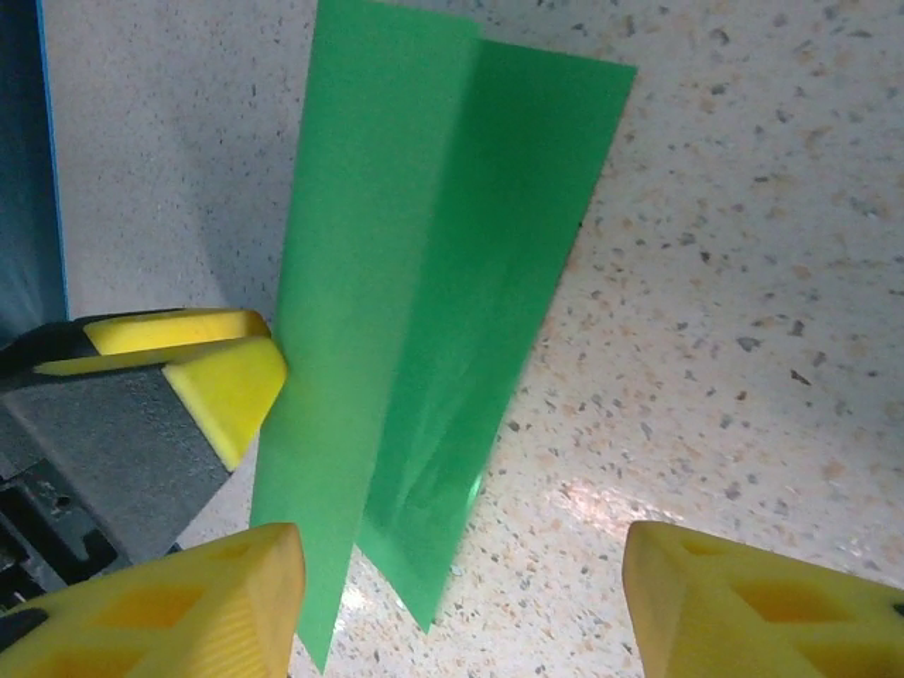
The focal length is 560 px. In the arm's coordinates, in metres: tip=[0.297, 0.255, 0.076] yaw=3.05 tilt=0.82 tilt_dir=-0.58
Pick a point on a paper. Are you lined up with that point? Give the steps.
Paper: at (438, 283)
Spot straight below the gripper: (640, 459)
Error right in the picture ≈ -0.070 m
Error up in the picture ≈ 0.046 m
Picture right, in the arm's axes = (cos(yaw), sin(yaw)) = (cos(3.05), sin(3.05)) = (-0.996, 0.091)
Picture up, in the arm's axes = (-sin(yaw), cos(yaw)) = (-0.091, -0.996)
Move = error right × picture right + error up × picture up = -0.070 × (-0.996, 0.091) + 0.046 × (-0.091, -0.996) = (0.066, -0.052) m
New position = tip + move = (0.297, 0.255) + (0.066, -0.052) = (0.363, 0.203) m
Length of the move = √(0.066² + (-0.052)²) = 0.084 m
Lined up (within 0.02 m)? 0.084 ≥ 0.02, so no
